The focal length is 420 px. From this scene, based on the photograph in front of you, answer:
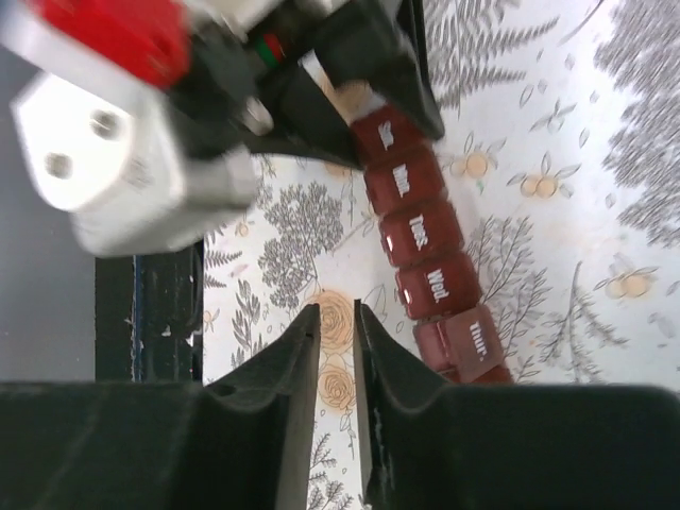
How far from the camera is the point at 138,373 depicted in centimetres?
35.0

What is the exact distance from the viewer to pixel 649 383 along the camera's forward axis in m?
0.189

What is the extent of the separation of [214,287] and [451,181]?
18.4cm

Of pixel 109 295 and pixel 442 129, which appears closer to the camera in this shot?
pixel 442 129

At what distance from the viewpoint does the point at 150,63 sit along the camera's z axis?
0.076 metres

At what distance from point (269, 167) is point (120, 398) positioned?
0.863ft

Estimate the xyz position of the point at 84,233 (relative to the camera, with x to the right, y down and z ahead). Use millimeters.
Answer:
(-57, -6, 93)

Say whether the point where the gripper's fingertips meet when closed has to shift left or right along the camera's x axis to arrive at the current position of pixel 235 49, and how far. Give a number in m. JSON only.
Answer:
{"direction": "left", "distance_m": 0.024}

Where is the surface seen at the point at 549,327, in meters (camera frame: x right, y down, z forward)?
(0.105, 0.034, 0.208)

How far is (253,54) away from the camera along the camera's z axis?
0.127 meters

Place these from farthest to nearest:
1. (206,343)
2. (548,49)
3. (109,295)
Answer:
(109,295) → (206,343) → (548,49)

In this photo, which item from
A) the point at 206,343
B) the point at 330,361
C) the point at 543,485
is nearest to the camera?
the point at 543,485

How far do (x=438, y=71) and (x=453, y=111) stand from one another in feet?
0.081

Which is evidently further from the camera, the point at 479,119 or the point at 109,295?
the point at 109,295

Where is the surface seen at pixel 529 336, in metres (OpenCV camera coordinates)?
(0.097, 0.039, 0.212)

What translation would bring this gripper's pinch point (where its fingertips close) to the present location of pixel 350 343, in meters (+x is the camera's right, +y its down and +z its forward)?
(0.007, 0.033, 0.109)

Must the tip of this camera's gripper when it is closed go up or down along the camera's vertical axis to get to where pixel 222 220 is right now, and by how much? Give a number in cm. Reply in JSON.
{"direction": "up", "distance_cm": 2.9}

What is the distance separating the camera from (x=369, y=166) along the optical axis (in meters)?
0.225

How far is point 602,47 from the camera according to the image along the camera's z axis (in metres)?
0.196

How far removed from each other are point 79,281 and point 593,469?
0.442 m

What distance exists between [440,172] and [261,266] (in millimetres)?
138

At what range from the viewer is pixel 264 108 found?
172mm

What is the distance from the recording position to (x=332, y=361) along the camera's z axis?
26.4cm

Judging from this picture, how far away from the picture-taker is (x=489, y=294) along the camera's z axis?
0.221 m

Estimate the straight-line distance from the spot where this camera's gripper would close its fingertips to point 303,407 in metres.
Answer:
0.068

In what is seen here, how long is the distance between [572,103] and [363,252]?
0.435 ft

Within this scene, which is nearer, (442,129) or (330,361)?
(442,129)
